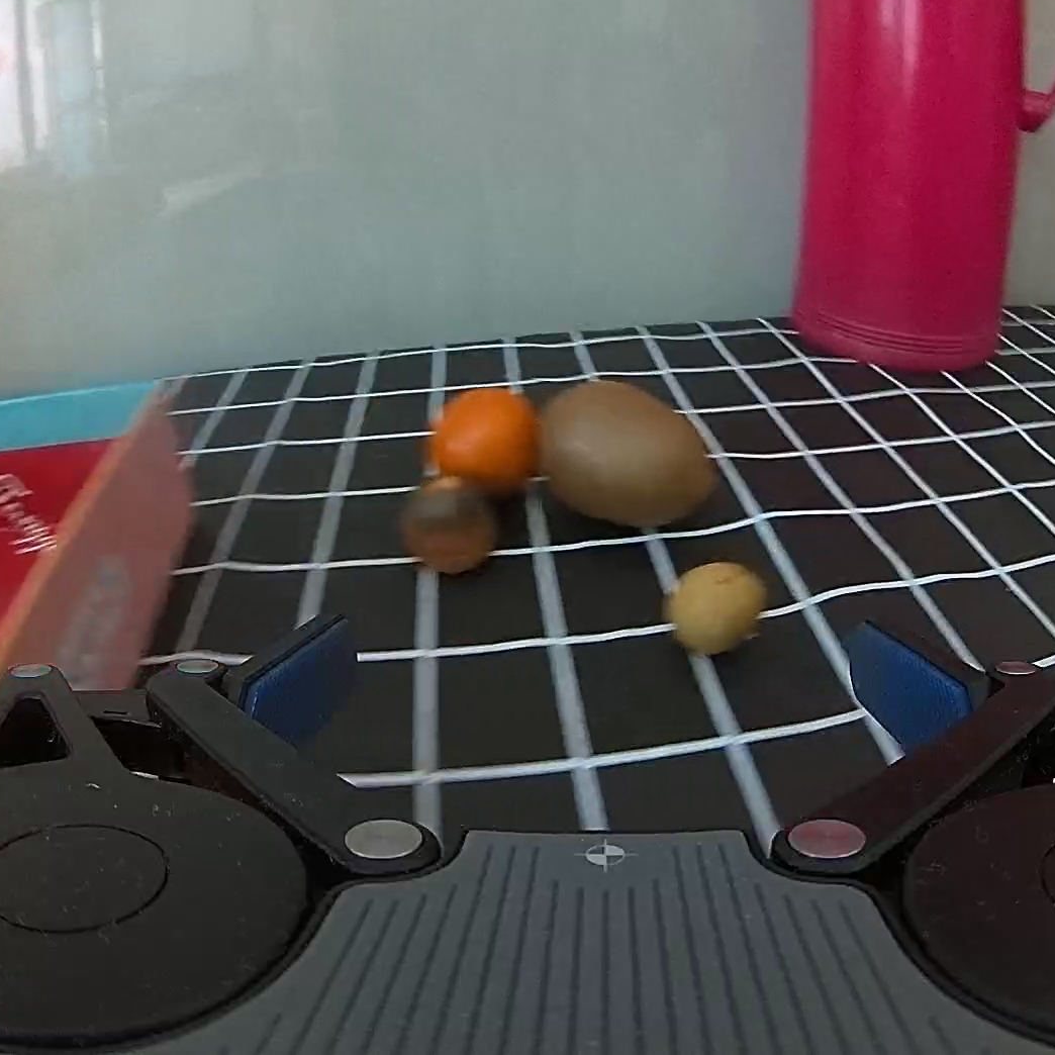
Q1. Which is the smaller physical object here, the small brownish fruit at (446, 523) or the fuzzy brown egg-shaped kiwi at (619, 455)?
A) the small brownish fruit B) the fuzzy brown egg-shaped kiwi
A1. A)

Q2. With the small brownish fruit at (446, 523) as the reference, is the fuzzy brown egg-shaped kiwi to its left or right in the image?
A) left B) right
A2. B)

